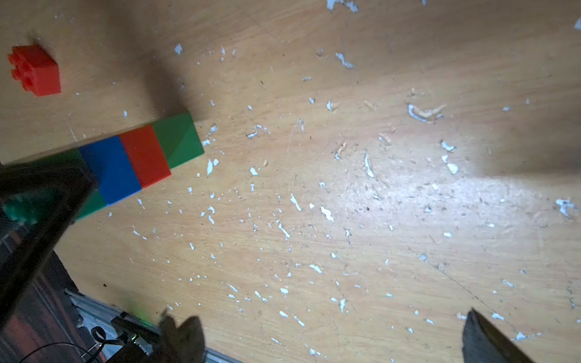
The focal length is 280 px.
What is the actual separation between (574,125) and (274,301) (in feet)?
0.769

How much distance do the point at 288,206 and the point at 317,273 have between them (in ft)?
0.175

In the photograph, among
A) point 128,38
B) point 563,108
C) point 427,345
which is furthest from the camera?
point 128,38

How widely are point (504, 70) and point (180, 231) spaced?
29.0cm

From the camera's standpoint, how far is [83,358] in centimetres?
74.3

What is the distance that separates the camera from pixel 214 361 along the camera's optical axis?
394 mm

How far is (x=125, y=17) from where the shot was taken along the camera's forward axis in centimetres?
21.3

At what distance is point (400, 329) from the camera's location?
186 millimetres

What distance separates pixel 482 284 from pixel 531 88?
9.5cm

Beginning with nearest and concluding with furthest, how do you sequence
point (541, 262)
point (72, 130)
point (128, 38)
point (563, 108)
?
point (563, 108), point (541, 262), point (128, 38), point (72, 130)

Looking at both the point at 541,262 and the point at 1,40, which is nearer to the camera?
the point at 541,262

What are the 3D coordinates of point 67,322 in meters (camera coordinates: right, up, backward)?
(-0.494, -0.293, -0.721)

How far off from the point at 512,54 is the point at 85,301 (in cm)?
78.8

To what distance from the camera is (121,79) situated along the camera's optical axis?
24.8 cm

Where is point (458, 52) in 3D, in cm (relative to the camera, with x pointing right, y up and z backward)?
(6.9, 4.9, -10.5)

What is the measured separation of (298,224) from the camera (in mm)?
200

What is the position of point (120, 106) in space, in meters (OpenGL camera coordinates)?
(-0.145, 0.062, -0.265)

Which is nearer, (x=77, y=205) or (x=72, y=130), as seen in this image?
(x=77, y=205)

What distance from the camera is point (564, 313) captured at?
0.397 feet

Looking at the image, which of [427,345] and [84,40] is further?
[84,40]

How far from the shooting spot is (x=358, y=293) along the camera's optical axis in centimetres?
19.4

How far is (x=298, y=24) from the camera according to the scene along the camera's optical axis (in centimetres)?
14.0

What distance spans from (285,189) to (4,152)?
546 millimetres
